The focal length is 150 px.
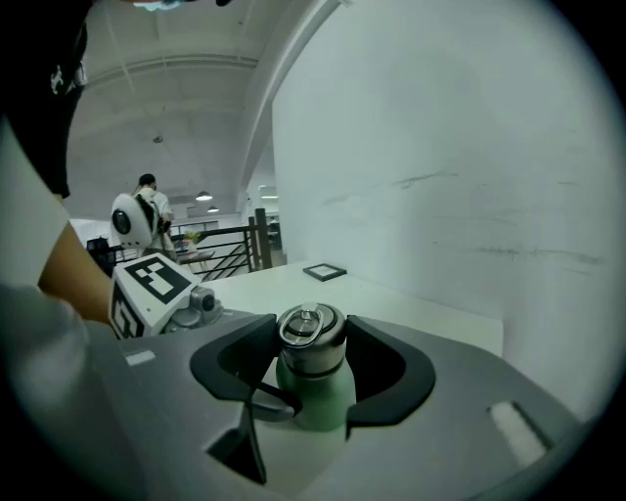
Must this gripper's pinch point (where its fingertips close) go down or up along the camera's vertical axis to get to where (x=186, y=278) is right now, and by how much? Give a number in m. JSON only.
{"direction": "up", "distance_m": 0.021}

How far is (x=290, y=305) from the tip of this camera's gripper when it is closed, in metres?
0.281

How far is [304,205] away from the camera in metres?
0.756

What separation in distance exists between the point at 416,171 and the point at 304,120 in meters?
0.642

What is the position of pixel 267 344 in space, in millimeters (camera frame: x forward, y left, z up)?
(81, 29, -62)

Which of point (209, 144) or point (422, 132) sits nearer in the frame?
point (422, 132)

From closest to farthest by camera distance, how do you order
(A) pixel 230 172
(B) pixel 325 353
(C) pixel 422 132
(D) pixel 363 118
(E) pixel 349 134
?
(B) pixel 325 353
(C) pixel 422 132
(D) pixel 363 118
(E) pixel 349 134
(A) pixel 230 172

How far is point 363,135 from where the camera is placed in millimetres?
373

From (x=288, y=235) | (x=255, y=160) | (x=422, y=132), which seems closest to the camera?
(x=422, y=132)

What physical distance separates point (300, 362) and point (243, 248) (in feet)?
8.366

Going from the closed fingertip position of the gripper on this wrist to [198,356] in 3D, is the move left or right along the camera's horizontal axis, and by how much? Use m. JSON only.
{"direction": "left", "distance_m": 0.040}

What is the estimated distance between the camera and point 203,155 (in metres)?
2.809

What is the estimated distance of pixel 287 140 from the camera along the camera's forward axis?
0.826 meters

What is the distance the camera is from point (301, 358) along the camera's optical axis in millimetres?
80

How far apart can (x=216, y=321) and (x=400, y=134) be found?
0.503 metres

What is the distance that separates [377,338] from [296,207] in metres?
0.827

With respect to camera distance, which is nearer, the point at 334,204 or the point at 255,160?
the point at 334,204

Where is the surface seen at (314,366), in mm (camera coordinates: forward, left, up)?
(83, 0, -80)

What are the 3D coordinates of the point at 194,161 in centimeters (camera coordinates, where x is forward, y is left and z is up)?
(282.9, 303.4, 213.8)

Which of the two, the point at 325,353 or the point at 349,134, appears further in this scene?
the point at 349,134

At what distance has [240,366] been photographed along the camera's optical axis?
0.190 feet

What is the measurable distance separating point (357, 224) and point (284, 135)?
0.854 m

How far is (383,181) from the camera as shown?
0.356 metres

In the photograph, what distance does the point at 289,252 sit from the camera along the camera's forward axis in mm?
1072

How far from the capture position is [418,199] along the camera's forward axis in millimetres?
288

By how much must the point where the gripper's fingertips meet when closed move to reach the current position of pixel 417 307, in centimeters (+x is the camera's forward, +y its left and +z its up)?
(17.8, -24.4, -8.8)

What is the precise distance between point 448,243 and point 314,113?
72.6 centimetres
